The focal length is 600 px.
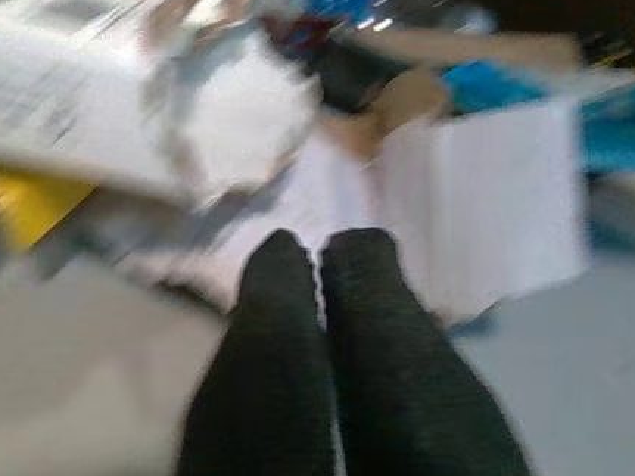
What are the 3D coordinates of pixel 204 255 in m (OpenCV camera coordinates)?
(-0.027, 0.004, 0.141)

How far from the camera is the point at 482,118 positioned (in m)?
0.14

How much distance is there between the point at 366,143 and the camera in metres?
0.17

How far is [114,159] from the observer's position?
0.372ft

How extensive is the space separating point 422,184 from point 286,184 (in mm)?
35

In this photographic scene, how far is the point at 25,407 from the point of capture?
0.407 ft

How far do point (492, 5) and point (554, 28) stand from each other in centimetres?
2.9

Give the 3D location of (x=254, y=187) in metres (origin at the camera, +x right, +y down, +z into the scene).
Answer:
(-0.016, -0.012, 0.146)

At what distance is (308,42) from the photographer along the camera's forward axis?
208 millimetres

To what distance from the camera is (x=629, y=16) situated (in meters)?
0.22

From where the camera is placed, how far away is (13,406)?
0.12 m

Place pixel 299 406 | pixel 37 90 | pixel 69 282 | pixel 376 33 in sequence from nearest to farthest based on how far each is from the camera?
pixel 299 406, pixel 37 90, pixel 69 282, pixel 376 33

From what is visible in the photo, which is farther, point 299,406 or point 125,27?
point 125,27

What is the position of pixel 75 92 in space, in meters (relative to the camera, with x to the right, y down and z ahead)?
(-0.046, -0.028, 0.108)

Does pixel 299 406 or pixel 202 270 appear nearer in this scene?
pixel 299 406

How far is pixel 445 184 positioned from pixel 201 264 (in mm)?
60

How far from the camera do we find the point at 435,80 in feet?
0.54

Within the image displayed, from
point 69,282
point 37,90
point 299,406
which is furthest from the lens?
point 69,282

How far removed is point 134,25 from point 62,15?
16 mm

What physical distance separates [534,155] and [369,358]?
8.5 cm

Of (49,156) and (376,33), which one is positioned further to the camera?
(376,33)

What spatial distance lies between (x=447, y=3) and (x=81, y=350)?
211 millimetres

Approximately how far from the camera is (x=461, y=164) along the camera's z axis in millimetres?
137
